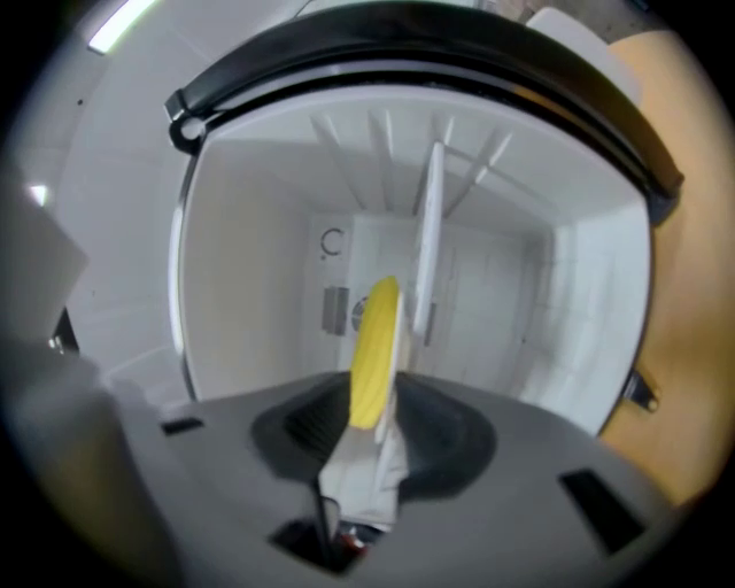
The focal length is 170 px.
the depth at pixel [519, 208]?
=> 14.3 centimetres or so.
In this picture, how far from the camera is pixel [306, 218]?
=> Its depth is about 26.0 centimetres.
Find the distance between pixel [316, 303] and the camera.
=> It's roughly 29.4 centimetres from the lens.
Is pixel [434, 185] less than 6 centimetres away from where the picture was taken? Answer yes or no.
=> no
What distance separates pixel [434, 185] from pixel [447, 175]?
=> 4.9 centimetres or so.
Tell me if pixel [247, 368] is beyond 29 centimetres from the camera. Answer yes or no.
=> no
